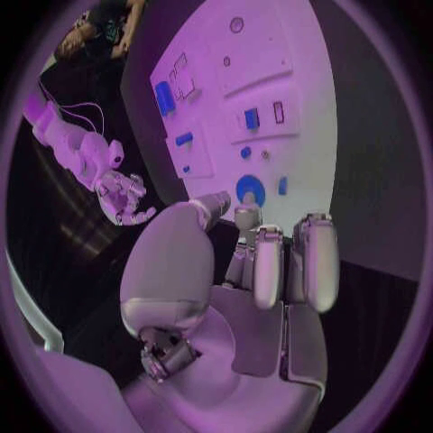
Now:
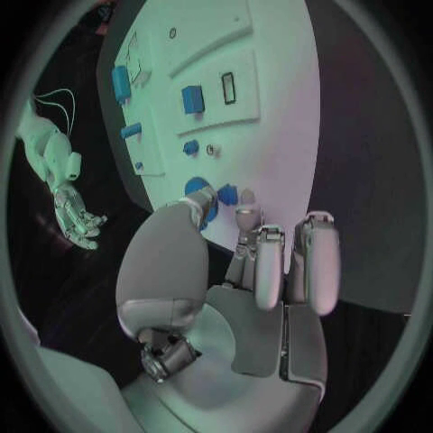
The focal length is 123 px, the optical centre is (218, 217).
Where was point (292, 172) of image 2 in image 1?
[321, 168]
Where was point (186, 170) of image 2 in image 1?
[238, 171]
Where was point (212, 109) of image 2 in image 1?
[265, 126]
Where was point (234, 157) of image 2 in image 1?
[281, 160]
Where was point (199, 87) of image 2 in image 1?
[255, 108]
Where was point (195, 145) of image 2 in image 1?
[250, 151]
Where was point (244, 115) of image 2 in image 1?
[289, 131]
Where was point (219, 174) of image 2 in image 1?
[269, 173]
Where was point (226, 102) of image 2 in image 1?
[277, 122]
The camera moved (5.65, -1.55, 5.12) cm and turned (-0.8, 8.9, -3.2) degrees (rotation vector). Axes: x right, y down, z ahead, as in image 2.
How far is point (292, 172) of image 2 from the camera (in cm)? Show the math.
In image 1: (321, 168)
Lens distortion: too large to triangulate
Depth ≈ 10.3 cm
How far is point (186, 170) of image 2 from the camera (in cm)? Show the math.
In image 1: (238, 171)
Lens distortion: too large to triangulate
Depth ≈ 18.1 cm
